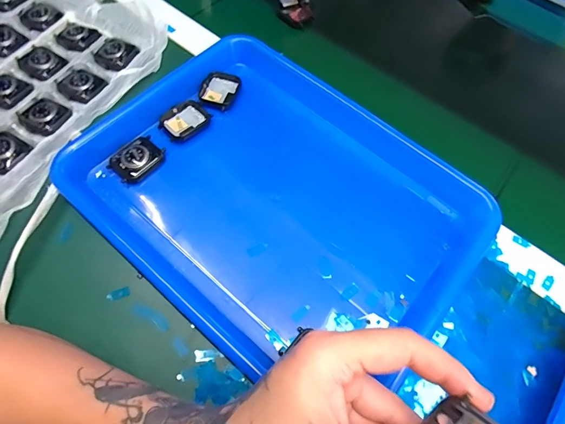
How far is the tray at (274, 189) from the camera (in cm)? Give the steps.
Opposite edges: (166, 76), (429, 333)
Physical size ≈ 33.7 cm
Size in pixels = sqrt((429 - 166)^2 + (333 - 76)^2) = 368 px
Focal length ≈ 350 px
Depth = focal length * physical size / size in pixels = 350 * 33.7 / 368 = 32.1 cm
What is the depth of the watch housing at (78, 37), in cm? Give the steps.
Opposite edges: (56, 39), (100, 34)
Physical size ≈ 5.0 cm
Size in pixels = sqrt((100 - 56)^2 + (39 - 34)^2) = 44 px
Depth = focal length * physical size / size in pixels = 350 * 5.0 / 44 = 39.8 cm
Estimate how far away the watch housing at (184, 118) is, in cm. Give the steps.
Opposite edges: (168, 135), (200, 105)
Physical size ≈ 4.5 cm
Size in pixels = sqrt((200 - 168)^2 + (135 - 105)^2) = 44 px
Depth = focal length * physical size / size in pixels = 350 * 4.5 / 44 = 35.8 cm
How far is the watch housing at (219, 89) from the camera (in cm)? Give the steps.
Opposite edges: (230, 74), (214, 107)
Physical size ≈ 3.8 cm
Size in pixels = sqrt((230 - 214)^2 + (107 - 74)^2) = 37 px
Depth = focal length * physical size / size in pixels = 350 * 3.8 / 37 = 35.9 cm
